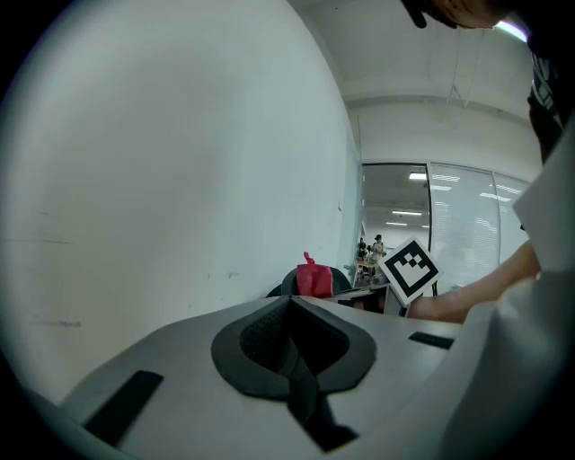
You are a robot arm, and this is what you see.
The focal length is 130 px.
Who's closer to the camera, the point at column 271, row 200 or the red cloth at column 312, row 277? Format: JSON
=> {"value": "red cloth at column 312, row 277"}
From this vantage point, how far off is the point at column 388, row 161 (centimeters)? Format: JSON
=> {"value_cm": 150}
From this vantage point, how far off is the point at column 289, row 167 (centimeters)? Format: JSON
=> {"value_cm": 39}
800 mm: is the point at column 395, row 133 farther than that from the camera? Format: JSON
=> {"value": true}
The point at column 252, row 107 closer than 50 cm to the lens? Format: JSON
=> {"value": true}
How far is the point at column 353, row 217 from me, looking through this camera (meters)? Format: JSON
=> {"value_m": 1.28}
